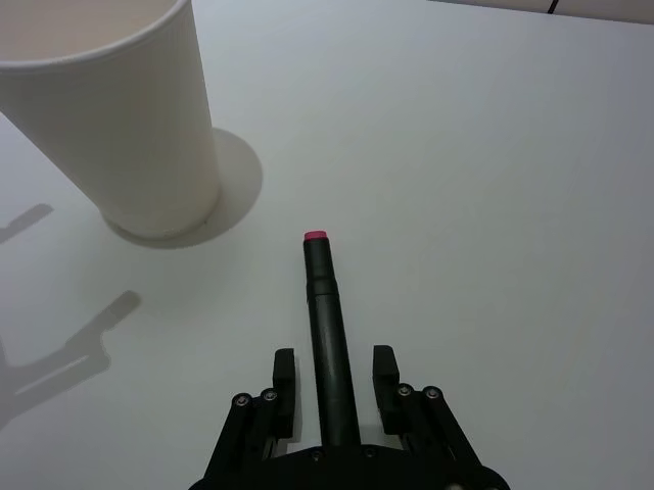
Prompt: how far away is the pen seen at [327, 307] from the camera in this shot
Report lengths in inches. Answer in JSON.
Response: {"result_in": 7.2}

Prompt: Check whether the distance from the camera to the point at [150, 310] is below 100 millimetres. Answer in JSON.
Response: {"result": false}

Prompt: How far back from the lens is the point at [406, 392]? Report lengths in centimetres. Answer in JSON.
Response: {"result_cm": 15.6}

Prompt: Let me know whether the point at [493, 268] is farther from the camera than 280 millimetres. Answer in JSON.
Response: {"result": false}

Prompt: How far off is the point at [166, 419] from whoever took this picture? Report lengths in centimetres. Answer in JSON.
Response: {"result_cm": 17.4}

